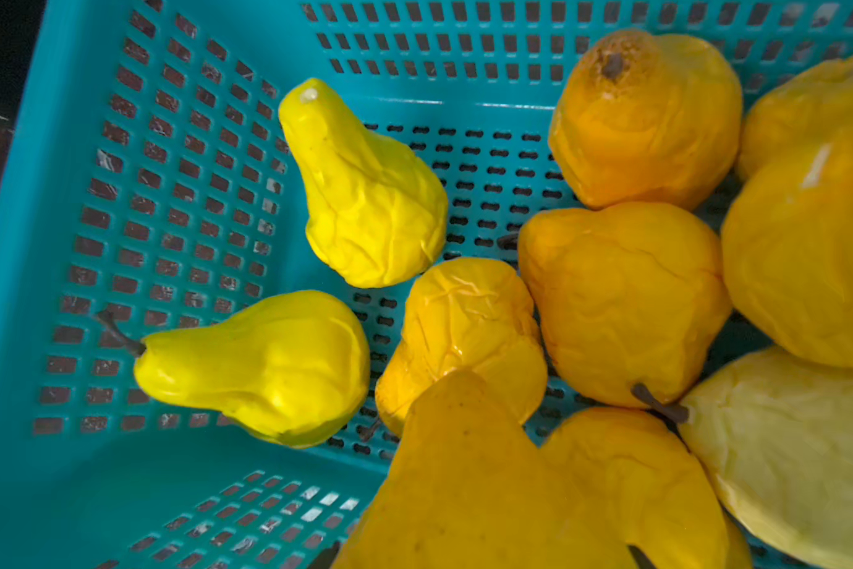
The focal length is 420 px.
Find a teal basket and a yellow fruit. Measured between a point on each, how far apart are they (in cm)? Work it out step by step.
Teal basket: pixel (125, 530), depth ≈ 15.3 cm
Yellow fruit: pixel (649, 108), depth ≈ 13.6 cm
Offset across the image ≈ 23.0 cm
Depth offset = 15.3 - 13.6 = 1.7 cm
Distance = sqrt(offset across the image^2 + depth offset^2) = sqrt(23.0^2 + 1.7^2) = 23.1 cm
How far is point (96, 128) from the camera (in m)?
0.155
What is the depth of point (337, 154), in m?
0.156
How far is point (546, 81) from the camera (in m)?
0.202
